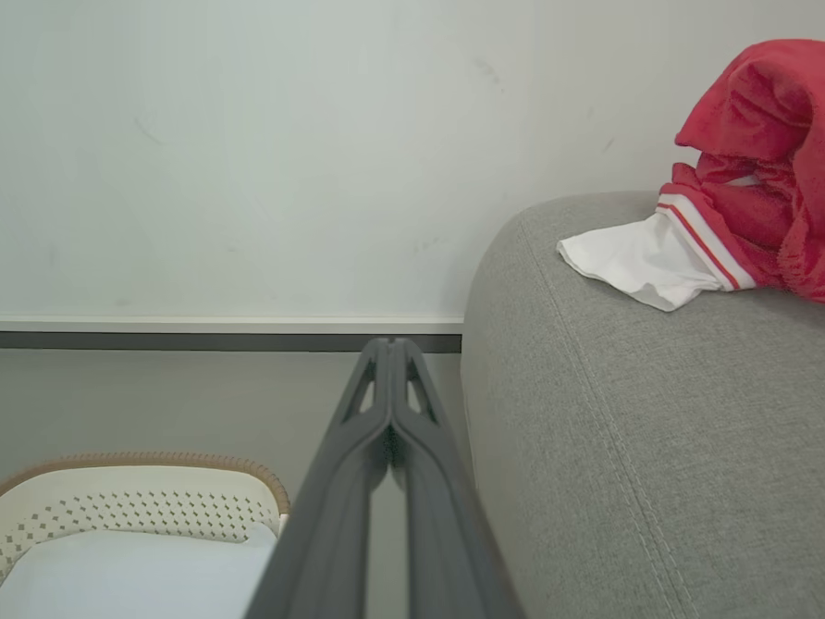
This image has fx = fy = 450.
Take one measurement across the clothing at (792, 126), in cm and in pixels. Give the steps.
Real size ≈ 15.3 cm
Opposite edges: (774, 288), (802, 39)
Size in the image = √((802 - 774)² + (288 - 39)²) = 251 px
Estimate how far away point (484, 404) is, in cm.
41.6
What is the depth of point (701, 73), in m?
0.509
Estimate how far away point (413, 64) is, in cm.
51.7
